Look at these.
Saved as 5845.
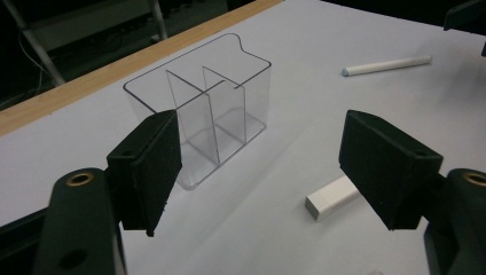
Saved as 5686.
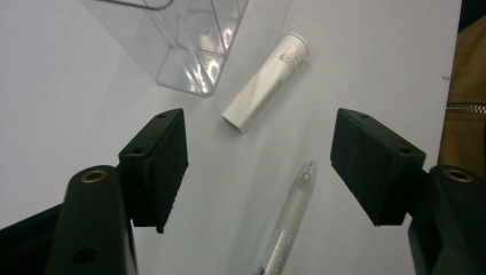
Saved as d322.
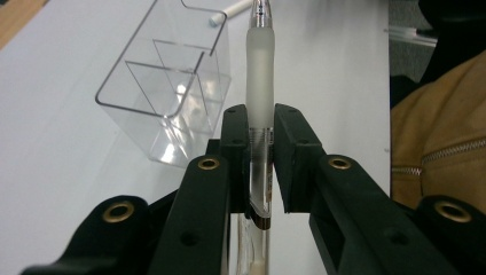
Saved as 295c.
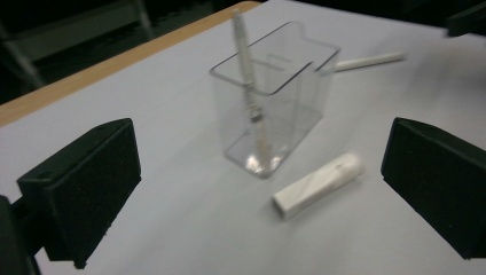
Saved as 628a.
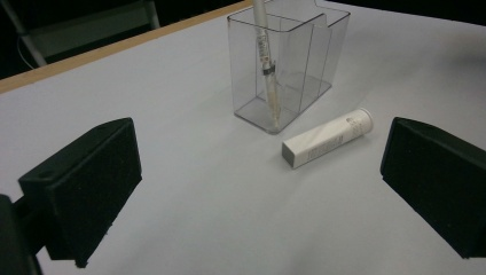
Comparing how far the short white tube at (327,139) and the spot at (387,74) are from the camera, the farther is the spot at (387,74).
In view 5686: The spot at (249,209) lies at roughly nineteen centimetres from the camera.
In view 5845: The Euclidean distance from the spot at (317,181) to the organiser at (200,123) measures thirteen centimetres.
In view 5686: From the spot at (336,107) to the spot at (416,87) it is seven centimetres.
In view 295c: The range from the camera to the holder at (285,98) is nineteen centimetres.
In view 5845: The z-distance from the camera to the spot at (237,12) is sixty-two centimetres.
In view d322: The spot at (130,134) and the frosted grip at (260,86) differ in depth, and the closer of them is the frosted grip at (260,86).
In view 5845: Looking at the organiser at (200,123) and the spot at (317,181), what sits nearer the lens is the organiser at (200,123).
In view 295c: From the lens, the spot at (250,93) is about eighteen centimetres away.
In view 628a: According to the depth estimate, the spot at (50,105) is thirty-one centimetres from the camera.
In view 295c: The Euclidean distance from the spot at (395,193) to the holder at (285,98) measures fourteen centimetres.
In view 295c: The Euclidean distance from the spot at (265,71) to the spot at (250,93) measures five centimetres.
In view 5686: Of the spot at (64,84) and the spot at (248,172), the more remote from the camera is the spot at (64,84).
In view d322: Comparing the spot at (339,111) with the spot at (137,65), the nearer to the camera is the spot at (137,65).
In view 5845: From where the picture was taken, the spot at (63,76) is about one hundred sixty-seven centimetres away.
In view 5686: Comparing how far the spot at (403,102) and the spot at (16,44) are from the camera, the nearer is the spot at (403,102).
